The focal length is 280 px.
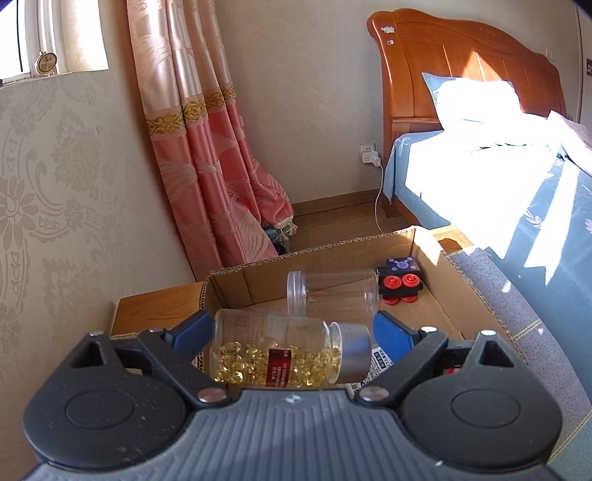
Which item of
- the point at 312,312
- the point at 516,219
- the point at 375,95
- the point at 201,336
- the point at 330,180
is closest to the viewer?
the point at 201,336

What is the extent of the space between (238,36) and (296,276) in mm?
1150

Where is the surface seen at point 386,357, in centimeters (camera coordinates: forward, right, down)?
(22.3, 8.4, 9.8)

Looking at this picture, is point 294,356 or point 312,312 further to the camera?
point 312,312

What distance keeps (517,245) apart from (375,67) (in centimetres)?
104.0

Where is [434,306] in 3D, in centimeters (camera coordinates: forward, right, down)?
(28.1, 16.2, 6.7)

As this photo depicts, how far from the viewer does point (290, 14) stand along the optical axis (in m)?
0.884

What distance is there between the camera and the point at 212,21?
0.637 meters

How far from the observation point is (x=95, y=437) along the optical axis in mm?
36

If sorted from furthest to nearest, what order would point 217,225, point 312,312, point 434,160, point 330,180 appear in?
1. point 330,180
2. point 434,160
3. point 217,225
4. point 312,312

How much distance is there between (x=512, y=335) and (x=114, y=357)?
0.367 m

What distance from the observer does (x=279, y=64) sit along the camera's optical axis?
102.9cm

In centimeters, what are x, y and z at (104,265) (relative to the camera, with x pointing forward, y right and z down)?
(36.7, -30.0, 2.7)

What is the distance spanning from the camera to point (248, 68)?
1.006 m

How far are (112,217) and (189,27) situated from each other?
567mm

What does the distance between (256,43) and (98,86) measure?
84.5 centimetres

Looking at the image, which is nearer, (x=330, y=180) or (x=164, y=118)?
(x=164, y=118)

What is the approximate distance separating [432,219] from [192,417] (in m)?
1.096

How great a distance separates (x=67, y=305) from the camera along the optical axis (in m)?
0.252

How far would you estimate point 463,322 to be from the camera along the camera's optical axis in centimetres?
23.7

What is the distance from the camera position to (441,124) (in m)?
1.079

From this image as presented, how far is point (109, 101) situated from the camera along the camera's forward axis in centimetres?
41.2

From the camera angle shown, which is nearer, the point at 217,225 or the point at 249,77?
the point at 217,225
